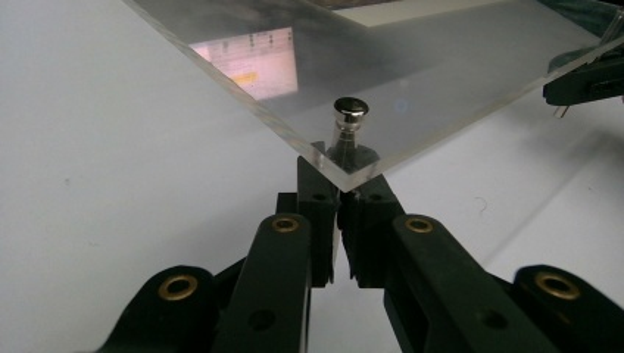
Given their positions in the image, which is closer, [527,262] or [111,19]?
[527,262]

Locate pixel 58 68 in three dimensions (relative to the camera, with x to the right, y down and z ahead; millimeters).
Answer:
(-141, -60, 176)

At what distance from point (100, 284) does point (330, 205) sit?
100 mm

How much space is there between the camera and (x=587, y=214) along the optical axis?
205 millimetres

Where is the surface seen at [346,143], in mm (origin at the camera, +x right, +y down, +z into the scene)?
(9, -9, 82)

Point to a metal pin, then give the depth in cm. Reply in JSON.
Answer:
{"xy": [351, 125], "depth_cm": 8.1}

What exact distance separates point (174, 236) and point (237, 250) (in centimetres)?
2.8

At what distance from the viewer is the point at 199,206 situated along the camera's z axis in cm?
14.8

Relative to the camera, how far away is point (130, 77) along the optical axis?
184 millimetres

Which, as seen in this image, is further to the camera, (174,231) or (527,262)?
(527,262)

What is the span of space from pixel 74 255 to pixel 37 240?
15 millimetres

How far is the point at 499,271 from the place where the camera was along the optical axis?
0.163 metres

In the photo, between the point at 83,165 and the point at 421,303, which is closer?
the point at 421,303

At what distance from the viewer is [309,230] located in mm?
70

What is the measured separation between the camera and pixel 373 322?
13.4cm

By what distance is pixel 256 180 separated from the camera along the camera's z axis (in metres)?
0.163

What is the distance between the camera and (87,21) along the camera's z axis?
203 millimetres

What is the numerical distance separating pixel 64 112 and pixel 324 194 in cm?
15.5
